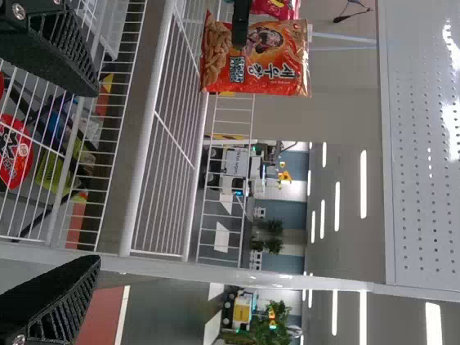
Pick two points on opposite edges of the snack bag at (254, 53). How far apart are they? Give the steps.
Physical span ≈ 20.5 cm
Opposite edges: (202, 51), (307, 56)
Span in the image = √((307 − 202)² + (56 − 51)²) = 105 px
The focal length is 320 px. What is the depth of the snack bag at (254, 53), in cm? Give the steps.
Depth = focal length × physical span ÷ span in the image = 320 × 20.5 ÷ 105 = 62.5 cm
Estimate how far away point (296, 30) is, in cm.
63.7
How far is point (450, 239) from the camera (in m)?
0.534
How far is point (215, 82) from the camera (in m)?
0.603
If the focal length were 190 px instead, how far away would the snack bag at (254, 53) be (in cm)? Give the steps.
Depth = focal length × physical span ÷ span in the image = 190 × 20.5 ÷ 105 = 37.1 cm
